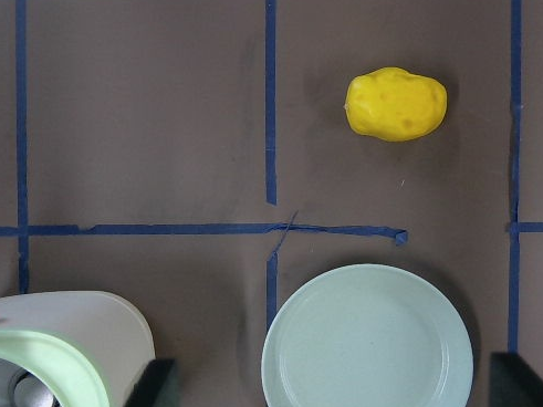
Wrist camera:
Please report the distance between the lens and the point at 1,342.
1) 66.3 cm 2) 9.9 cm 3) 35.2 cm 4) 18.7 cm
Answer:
3
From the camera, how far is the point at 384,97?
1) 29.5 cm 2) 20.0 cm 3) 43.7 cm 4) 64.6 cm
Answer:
3
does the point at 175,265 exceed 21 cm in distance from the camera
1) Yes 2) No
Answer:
1
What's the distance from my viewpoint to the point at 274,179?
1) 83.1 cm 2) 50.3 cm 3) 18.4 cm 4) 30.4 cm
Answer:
2
